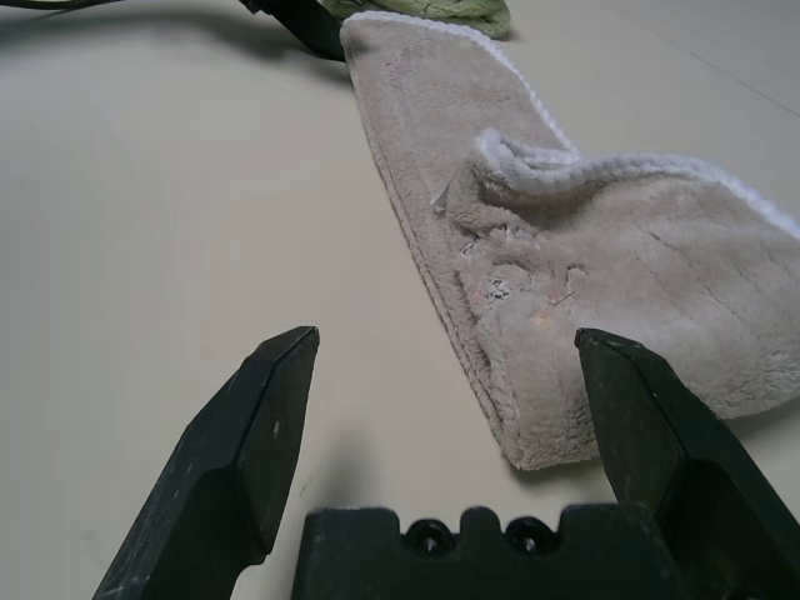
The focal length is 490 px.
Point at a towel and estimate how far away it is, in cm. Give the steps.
Pixel: (540, 243)
Edge pixels: (420, 270), (692, 159)
Size in pixels = sqrt((692 - 420)**2 + (270 - 159)**2) = 294 px
Physical size ~ 11.3 cm
Distance = focal length * physical size / size in pixels = 490 * 11.3 / 294 = 18.8 cm
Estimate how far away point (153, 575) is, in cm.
6.0
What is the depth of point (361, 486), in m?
0.134
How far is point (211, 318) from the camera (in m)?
0.167
